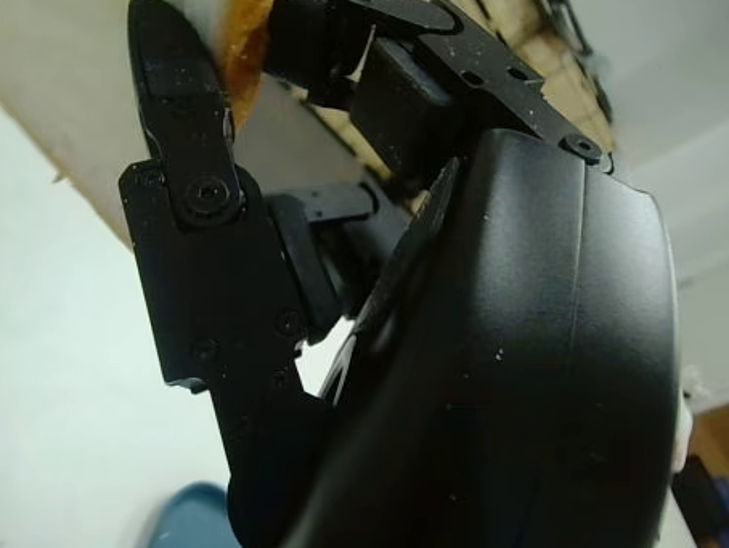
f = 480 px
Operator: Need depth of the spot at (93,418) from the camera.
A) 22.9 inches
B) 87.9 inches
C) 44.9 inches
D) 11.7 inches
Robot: D
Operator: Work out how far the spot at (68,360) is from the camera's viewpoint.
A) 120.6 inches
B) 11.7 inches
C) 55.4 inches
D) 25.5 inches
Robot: B
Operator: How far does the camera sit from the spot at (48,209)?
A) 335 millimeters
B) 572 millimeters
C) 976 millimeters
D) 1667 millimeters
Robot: A
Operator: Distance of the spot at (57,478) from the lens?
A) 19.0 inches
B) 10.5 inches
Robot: B
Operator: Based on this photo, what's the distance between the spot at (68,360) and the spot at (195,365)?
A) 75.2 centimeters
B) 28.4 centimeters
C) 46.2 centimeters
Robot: B
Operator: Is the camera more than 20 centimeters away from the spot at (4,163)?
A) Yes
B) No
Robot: A
